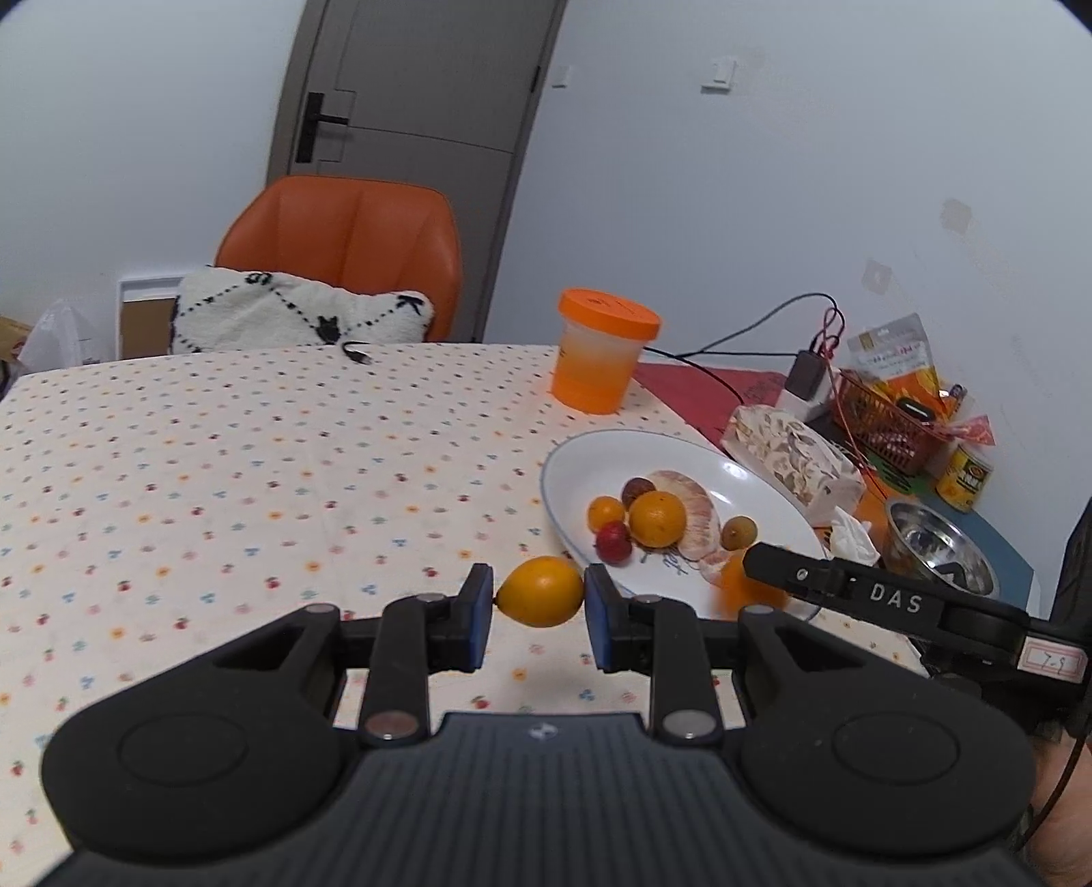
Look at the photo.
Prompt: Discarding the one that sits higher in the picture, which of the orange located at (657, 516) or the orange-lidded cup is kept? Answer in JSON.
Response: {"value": "the orange"}

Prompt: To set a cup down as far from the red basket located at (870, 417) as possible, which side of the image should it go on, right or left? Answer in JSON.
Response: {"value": "left"}

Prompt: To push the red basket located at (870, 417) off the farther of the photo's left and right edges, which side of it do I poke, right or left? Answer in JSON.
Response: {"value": "right"}

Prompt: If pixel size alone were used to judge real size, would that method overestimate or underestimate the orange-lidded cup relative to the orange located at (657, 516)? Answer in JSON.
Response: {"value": "underestimate"}

